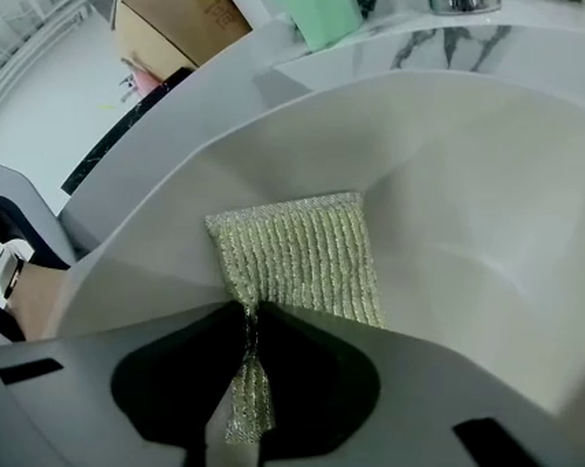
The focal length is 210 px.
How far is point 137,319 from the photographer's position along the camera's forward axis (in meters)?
0.10

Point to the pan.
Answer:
[493, 247]

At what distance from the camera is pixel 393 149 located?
115mm

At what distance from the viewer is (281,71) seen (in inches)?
6.29

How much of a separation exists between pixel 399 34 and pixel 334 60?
5.3 centimetres

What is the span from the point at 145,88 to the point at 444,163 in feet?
3.22

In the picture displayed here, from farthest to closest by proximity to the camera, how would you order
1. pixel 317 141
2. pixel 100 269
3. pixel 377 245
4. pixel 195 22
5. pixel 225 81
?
pixel 195 22, pixel 225 81, pixel 377 245, pixel 317 141, pixel 100 269

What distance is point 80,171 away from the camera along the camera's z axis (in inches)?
14.18

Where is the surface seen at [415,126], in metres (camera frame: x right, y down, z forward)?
(0.074, -0.058, 0.104)

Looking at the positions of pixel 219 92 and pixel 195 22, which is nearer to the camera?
pixel 219 92

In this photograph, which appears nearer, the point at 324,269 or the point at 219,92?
the point at 324,269

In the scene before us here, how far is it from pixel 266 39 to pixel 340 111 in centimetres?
17.7

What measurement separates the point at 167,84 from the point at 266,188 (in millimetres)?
602

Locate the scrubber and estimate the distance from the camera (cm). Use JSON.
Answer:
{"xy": [302, 252], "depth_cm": 11.3}

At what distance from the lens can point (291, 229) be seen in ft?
0.37

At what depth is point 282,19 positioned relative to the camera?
169mm

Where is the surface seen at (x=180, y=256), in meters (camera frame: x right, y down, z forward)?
(-0.060, 0.014, 0.102)

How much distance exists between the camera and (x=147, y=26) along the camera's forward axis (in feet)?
0.95

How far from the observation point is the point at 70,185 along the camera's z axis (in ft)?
1.16
